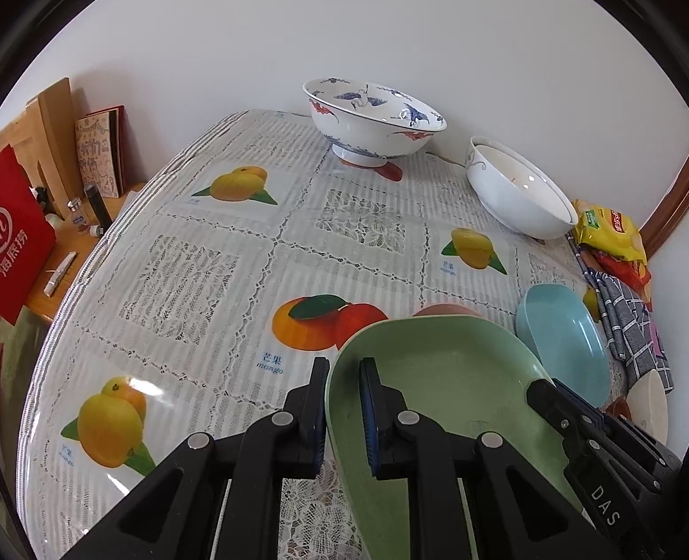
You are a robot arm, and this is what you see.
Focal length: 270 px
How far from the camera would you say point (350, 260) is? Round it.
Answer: 22 cm
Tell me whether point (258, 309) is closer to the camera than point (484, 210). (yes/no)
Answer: yes
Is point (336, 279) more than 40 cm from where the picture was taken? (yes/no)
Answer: no
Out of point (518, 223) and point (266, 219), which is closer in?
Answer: point (266, 219)
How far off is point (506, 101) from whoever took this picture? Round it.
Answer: 32 cm
